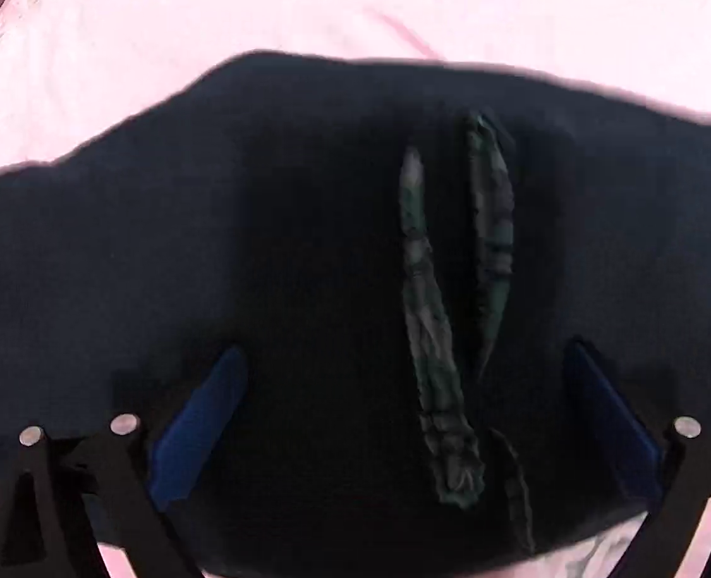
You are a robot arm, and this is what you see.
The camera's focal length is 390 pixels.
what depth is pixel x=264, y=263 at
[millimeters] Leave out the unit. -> 121
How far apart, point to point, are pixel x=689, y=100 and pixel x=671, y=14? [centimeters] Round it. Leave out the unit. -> 9
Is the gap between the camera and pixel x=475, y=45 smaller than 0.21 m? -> Yes
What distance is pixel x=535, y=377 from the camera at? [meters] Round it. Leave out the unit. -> 0.11
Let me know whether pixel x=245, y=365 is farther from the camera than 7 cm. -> Yes
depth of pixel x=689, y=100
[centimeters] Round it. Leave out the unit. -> 13
